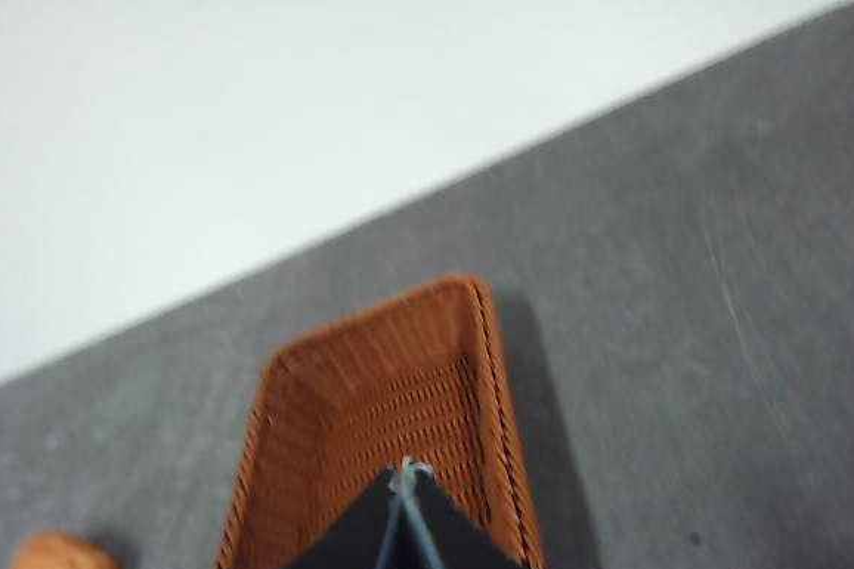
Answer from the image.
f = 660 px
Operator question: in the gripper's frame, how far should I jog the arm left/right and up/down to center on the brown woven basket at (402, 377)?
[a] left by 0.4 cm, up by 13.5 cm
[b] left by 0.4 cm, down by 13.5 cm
b
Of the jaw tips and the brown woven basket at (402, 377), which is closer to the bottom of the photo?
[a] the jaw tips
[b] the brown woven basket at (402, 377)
a
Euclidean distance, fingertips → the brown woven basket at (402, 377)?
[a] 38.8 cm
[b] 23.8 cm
a
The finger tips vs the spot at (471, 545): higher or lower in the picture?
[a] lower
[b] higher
b
